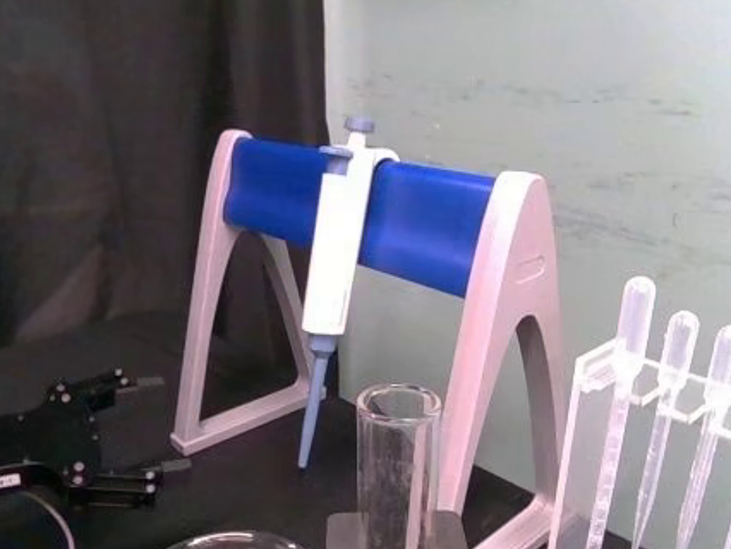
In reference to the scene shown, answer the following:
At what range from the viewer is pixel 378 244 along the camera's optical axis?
436mm

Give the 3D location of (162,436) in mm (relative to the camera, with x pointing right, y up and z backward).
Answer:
(-193, -154, -626)

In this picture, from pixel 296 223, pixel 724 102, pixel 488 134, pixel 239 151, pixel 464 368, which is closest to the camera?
pixel 464 368

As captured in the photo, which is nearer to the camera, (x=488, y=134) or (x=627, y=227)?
(x=627, y=227)

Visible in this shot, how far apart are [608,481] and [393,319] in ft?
2.142

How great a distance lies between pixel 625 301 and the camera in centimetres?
34.5

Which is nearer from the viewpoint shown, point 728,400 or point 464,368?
point 728,400

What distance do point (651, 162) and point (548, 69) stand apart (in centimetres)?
15.3

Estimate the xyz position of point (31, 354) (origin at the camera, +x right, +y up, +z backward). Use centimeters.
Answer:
(-39.7, -9.5, -78.2)

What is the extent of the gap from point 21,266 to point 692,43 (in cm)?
76.7

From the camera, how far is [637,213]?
73.8 cm

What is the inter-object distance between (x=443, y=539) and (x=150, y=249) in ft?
2.726

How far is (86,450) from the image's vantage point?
1.348ft

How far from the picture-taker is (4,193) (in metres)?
0.769

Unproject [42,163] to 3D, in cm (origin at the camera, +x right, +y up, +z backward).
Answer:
(-38.1, 13.0, -79.1)

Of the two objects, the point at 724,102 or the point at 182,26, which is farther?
the point at 182,26

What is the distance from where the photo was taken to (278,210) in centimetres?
51.2

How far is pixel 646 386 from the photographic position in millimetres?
341

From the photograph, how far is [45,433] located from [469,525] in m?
0.310

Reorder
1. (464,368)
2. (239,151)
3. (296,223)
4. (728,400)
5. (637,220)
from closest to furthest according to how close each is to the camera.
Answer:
(728,400), (464,368), (296,223), (239,151), (637,220)

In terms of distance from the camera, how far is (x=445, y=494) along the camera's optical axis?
39.1 cm

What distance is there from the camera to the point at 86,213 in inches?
33.13

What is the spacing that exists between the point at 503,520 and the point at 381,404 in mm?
421
